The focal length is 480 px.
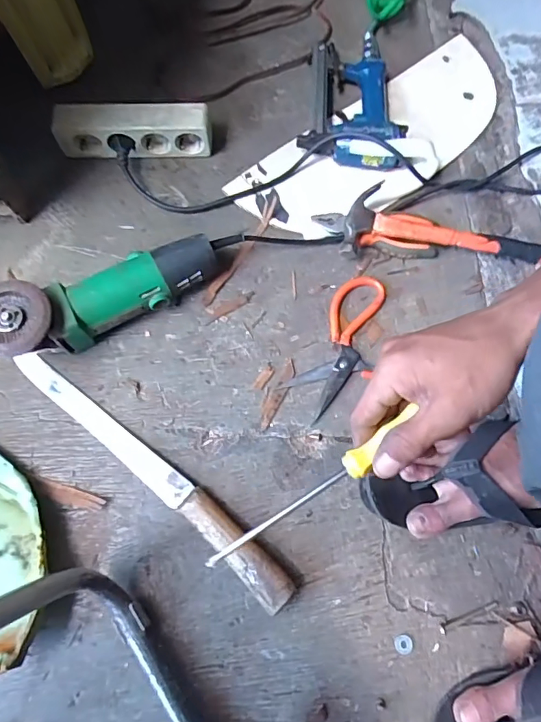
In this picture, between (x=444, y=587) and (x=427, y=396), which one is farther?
(x=444, y=587)

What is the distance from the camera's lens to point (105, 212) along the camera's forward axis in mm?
619

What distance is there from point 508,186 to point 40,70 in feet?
2.109

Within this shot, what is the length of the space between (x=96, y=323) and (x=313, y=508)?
12.34 inches

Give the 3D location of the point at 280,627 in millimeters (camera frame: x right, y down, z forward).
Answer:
(10, 271, 486)

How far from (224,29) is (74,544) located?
2.378ft

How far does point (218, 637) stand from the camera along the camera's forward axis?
0.482 metres

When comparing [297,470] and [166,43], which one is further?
[166,43]

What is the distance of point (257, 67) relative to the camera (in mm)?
690

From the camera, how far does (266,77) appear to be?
2.265ft

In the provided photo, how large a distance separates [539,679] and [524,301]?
14.42 inches

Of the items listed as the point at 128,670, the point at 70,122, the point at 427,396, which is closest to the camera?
the point at 427,396

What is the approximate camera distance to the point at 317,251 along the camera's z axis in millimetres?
615

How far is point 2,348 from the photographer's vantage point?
1.557 ft

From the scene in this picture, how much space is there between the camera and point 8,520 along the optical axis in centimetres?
50.3

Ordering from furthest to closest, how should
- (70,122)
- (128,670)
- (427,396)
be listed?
(70,122)
(128,670)
(427,396)

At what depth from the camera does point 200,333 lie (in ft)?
1.895

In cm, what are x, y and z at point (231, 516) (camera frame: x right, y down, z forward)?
(-4.2, 16.4, 50.6)

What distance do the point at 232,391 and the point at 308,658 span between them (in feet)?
0.938

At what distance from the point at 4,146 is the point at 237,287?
323 mm

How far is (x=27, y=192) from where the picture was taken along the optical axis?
1.946 ft

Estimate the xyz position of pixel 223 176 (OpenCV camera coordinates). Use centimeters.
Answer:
(-6.3, -24.6, 63.7)
